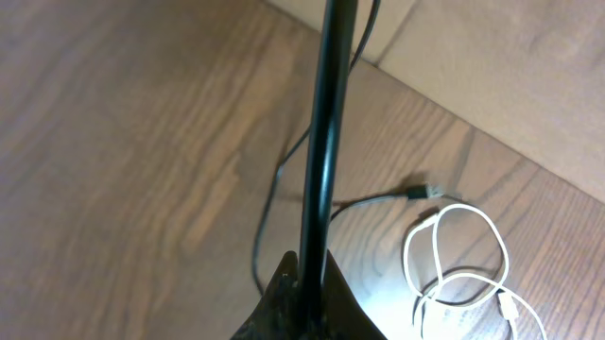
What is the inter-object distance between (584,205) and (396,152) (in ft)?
0.67

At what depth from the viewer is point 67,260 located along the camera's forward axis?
320 mm

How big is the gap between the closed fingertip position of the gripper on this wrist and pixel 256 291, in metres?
0.24

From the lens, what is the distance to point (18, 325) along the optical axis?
0.32 m

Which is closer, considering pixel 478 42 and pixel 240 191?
pixel 478 42

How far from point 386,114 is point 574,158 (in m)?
0.17

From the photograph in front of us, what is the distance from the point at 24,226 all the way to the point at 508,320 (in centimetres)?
51.7

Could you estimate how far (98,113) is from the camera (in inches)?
12.92

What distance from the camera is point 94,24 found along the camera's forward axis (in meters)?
0.33

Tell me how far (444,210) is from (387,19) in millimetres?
196

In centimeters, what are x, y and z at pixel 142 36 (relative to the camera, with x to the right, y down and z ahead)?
(-17.2, -14.4, 33.2)

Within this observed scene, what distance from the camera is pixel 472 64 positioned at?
0.805ft

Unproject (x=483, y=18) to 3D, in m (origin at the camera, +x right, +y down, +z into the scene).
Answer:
(0.120, -0.098, 0.198)

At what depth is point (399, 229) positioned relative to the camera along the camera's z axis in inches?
12.59

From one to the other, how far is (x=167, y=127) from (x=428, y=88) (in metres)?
0.28

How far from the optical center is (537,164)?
323mm

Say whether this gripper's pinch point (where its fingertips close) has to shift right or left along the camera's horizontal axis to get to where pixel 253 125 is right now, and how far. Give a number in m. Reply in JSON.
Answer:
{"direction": "left", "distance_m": 0.048}

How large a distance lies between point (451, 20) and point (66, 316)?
0.45 m

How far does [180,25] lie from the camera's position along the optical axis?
1.091 feet

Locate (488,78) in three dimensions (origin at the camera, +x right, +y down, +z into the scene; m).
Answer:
(0.155, -0.073, 0.249)

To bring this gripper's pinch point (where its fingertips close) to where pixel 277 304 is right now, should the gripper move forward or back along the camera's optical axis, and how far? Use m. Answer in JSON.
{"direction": "back", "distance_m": 0.032}

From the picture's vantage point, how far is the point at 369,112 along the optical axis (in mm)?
326

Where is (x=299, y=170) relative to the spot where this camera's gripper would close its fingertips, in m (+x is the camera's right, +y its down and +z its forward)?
(0.000, -0.033, 0.229)
